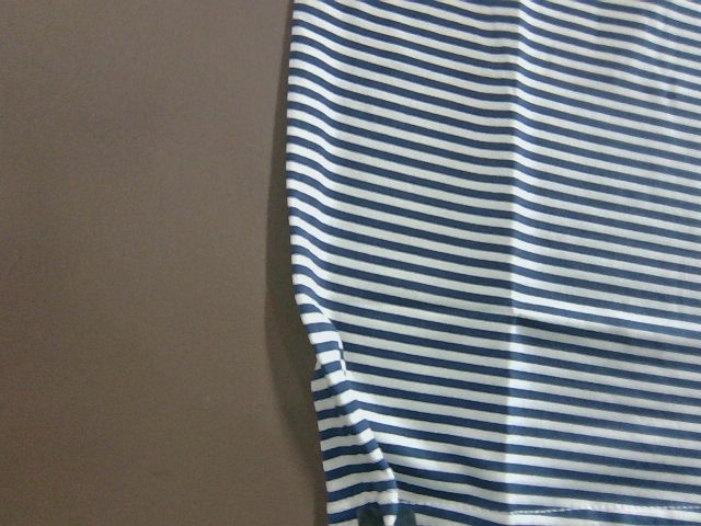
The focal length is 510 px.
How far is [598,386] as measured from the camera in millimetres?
191

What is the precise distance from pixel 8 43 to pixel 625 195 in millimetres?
235

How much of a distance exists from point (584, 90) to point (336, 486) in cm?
18.1

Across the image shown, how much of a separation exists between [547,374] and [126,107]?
178mm

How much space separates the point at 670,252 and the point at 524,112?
8.1 cm

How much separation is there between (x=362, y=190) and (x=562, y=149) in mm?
84

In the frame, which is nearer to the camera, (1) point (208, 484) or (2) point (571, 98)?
(1) point (208, 484)

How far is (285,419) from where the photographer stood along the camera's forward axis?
0.172m

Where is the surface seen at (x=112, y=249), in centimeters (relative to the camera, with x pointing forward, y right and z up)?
(17.0, -8.0, 0.6)

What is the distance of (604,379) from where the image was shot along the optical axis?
19.2 cm

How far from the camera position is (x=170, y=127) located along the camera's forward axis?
178 mm

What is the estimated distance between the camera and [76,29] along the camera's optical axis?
177 millimetres

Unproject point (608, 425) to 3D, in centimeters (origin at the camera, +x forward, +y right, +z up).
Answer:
(18.9, 9.6, -6.0)

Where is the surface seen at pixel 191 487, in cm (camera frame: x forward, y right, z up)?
(16.5, -5.2, -7.2)

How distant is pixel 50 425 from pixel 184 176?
0.299ft

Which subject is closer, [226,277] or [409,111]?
[226,277]

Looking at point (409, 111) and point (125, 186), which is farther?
point (409, 111)

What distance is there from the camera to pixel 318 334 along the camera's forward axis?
0.566ft

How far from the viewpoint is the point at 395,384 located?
0.178 m

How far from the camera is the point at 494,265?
0.190 metres

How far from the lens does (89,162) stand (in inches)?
6.79
